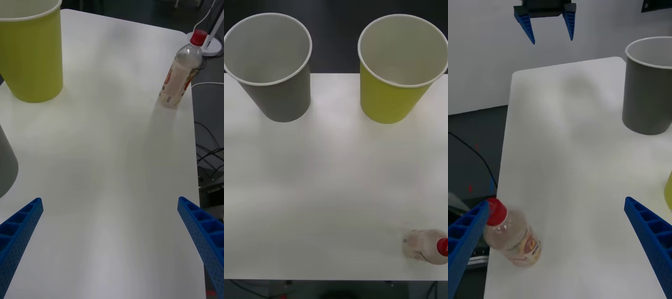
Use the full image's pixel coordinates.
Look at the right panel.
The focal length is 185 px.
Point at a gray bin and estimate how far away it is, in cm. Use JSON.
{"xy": [648, 89], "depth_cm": 47.6}
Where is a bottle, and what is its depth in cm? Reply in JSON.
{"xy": [510, 236], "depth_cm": 26.3}
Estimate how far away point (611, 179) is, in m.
0.497
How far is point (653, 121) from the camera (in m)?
0.546
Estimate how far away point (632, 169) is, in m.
0.512
